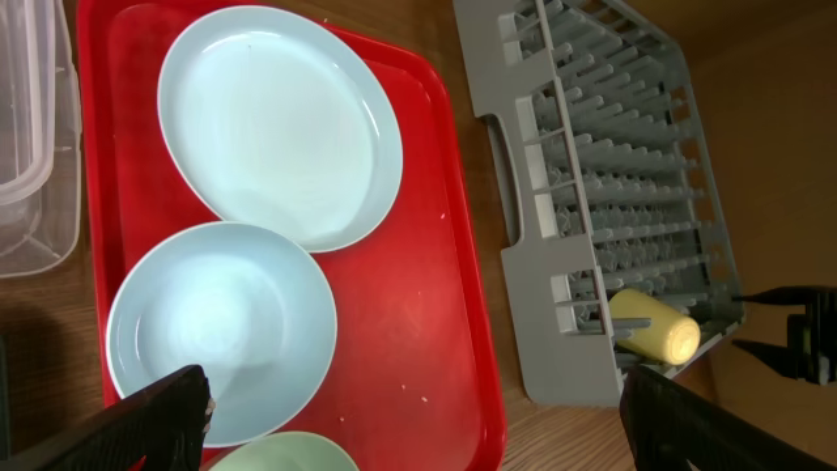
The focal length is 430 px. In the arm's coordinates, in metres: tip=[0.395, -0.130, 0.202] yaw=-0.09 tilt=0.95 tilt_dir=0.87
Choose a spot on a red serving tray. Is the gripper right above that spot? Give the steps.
Red serving tray: at (406, 404)
Going straight down, the gripper lands at: (198, 366)
Offset right in the image ≈ 0.161 m
Offset up in the image ≈ -0.031 m
Image right, in the arm's axes = (cos(yaw), sin(yaw)) = (cos(-0.09), sin(-0.09)) = (0.996, -0.090)
Image up, in the arm's axes = (-sin(yaw), cos(yaw)) = (0.090, 0.996)
Move = offset right × image right + offset up × image up = 0.161 × (0.996, -0.090) + (-0.031) × (0.090, 0.996) = (0.158, -0.045) m
Target = tip + move = (0.395, -0.130) + (0.158, -0.045) = (0.553, -0.175) m
Length of the move = √(0.158² + (-0.045)²) = 0.164 m
Lined up (within 0.02 m)? 0.164 ≥ 0.02, so no
